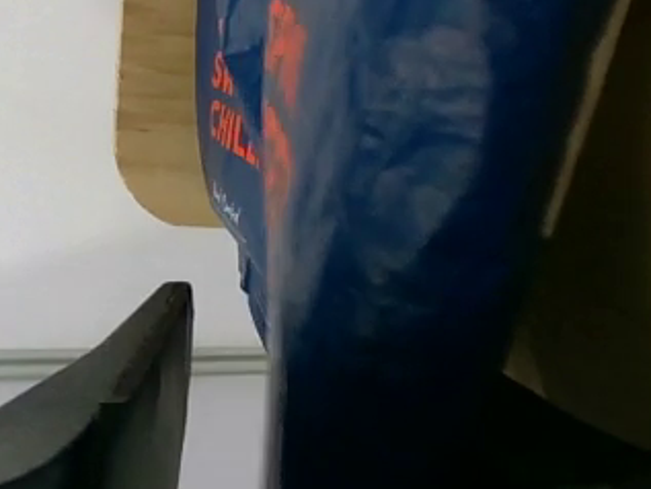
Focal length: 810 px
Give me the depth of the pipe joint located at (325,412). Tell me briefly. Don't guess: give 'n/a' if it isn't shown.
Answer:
n/a
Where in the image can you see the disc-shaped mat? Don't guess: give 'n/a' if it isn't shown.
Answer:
n/a
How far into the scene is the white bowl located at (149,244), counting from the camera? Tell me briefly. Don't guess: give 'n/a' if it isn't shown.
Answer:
n/a
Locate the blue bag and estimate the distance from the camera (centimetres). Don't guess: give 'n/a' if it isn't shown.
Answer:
(444,107), 6.7 cm
